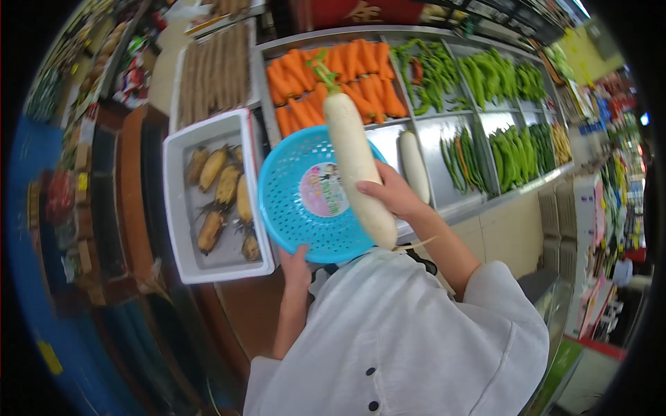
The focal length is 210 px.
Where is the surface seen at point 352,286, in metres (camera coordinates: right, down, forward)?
(0.036, 0.146, 0.391)

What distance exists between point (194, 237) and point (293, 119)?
0.539 m

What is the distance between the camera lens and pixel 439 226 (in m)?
0.337

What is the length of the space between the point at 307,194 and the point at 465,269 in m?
0.431

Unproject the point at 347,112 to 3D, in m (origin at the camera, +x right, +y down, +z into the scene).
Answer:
(0.021, -0.150, 0.299)

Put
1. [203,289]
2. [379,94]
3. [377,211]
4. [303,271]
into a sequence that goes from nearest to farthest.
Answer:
1. [377,211]
2. [303,271]
3. [379,94]
4. [203,289]

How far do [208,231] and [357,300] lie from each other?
540mm

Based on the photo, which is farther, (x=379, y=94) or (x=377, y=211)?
(x=379, y=94)

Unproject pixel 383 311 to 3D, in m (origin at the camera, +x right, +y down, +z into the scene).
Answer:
(0.076, 0.154, 0.294)

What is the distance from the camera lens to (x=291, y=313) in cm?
42.6

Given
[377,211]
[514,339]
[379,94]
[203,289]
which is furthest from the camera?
[203,289]

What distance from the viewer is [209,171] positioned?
0.620m

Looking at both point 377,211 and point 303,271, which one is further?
point 303,271

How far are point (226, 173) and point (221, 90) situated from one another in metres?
0.354

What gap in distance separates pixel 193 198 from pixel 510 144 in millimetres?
1342

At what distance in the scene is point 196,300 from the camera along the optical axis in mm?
1226

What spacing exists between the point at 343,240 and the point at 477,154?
748mm

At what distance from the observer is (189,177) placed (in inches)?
24.81

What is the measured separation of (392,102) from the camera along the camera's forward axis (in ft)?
2.244

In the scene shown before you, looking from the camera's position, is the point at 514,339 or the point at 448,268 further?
the point at 448,268

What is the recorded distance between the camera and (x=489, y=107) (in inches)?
28.68

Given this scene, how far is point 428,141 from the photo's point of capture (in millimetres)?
754

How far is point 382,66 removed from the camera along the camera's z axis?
2.143 feet
